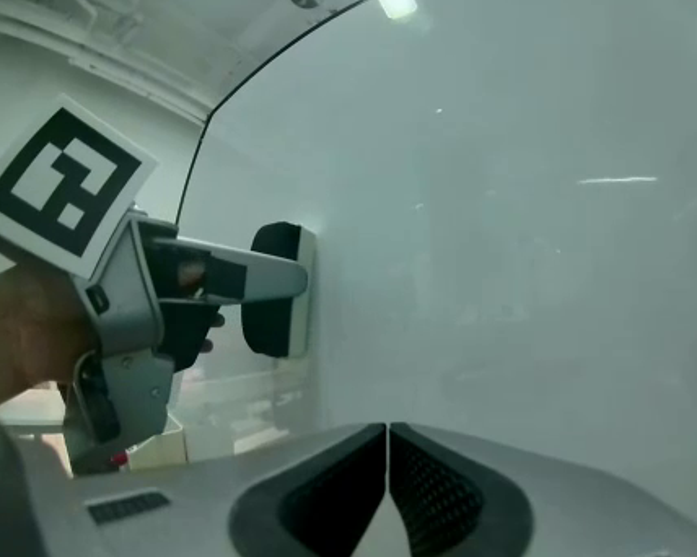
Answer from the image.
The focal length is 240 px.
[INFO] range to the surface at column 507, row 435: 10.0 cm
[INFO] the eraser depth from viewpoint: 18.4 cm
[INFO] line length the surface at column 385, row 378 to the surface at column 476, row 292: 7.9 cm
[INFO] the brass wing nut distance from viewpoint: no brass wing nut in this image
